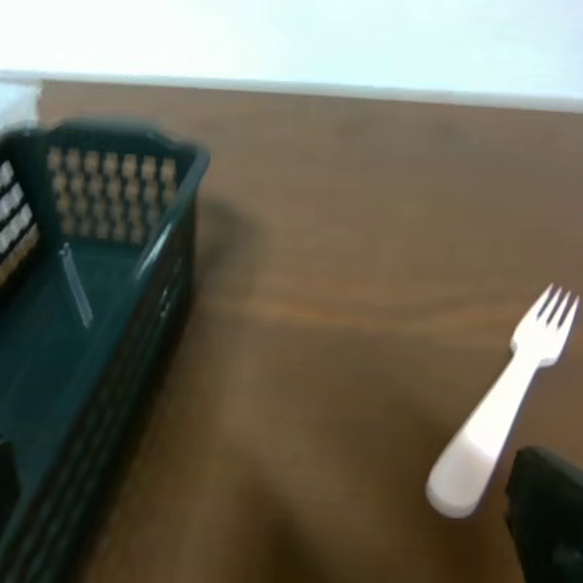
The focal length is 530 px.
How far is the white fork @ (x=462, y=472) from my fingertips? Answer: 0.18 meters.
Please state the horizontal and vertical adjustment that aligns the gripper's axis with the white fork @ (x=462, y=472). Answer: 0.09 meters to the right, 0.10 meters down.
